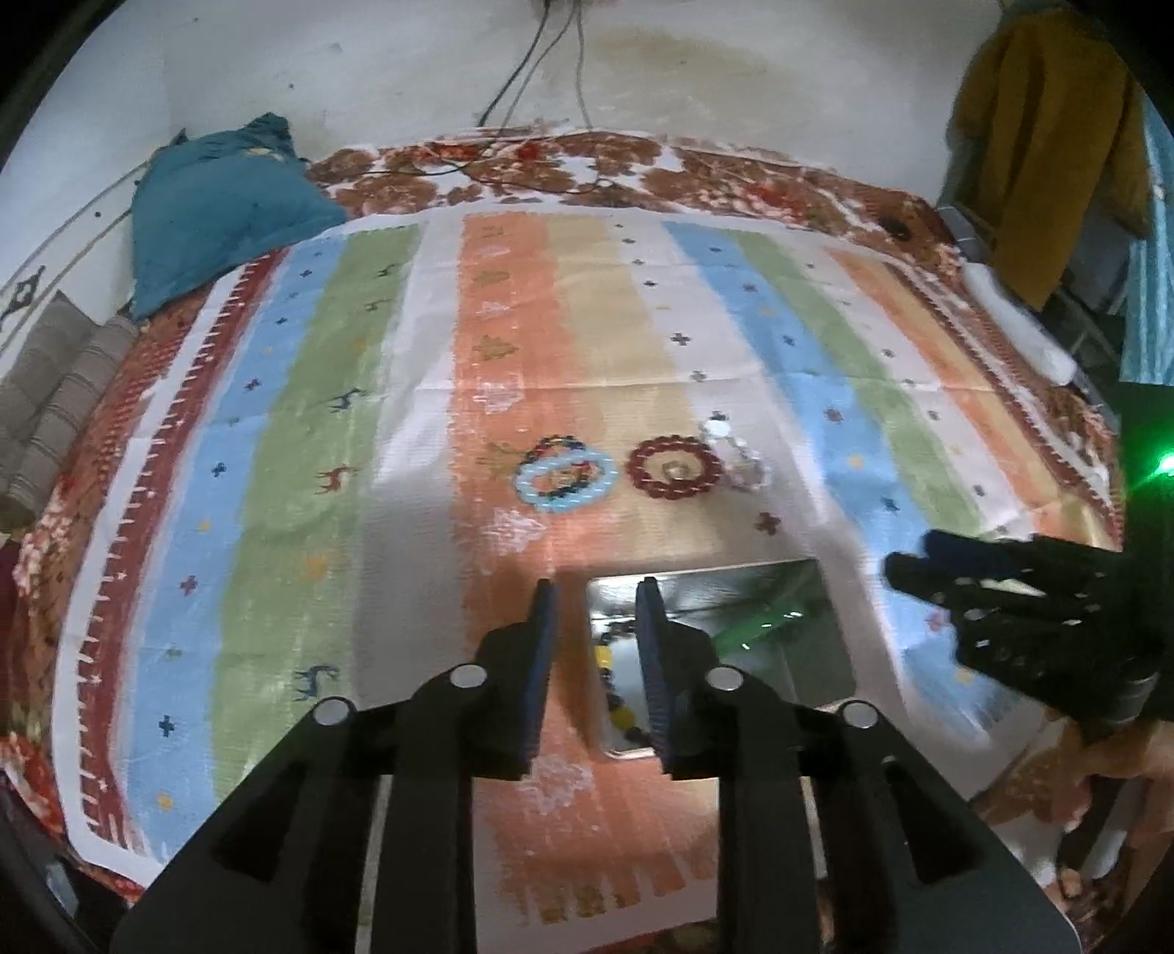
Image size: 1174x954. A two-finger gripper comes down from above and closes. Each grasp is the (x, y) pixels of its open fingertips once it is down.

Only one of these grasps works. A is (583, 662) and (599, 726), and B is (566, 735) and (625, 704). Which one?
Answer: B

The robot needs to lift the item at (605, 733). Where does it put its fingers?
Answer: [[565, 738], [627, 710]]

